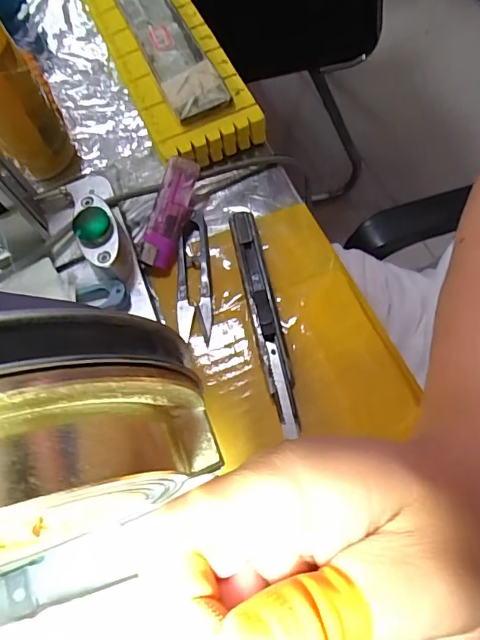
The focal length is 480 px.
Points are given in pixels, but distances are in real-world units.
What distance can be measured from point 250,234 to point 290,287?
4.8 cm

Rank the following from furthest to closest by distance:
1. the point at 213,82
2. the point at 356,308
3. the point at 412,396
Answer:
the point at 213,82, the point at 356,308, the point at 412,396

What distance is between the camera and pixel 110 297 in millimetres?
300

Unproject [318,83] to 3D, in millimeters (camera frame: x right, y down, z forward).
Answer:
(151, -456, 916)

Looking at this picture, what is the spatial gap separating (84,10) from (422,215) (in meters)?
0.38

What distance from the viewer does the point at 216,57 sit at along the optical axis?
38.2 centimetres

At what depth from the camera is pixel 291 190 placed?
355mm

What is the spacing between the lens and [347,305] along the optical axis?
1.000 ft

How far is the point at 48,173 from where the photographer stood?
0.38 m

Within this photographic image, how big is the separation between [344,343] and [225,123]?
18.8cm

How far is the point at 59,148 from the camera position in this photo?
37.2cm

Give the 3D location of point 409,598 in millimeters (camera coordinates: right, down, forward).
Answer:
(42, 68, 117)

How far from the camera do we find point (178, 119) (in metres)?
0.35

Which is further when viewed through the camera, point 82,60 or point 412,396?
point 82,60

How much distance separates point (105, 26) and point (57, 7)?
0.352ft

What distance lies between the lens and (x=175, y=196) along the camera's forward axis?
1.093ft

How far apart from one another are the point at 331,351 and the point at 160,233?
0.14m

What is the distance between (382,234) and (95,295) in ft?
0.93

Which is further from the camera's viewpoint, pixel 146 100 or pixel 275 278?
pixel 146 100

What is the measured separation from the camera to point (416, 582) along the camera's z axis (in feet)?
0.39

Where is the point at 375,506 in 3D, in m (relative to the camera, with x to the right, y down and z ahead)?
(0.037, 0.051, 0.130)

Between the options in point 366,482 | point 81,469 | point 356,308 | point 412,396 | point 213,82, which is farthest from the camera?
point 213,82
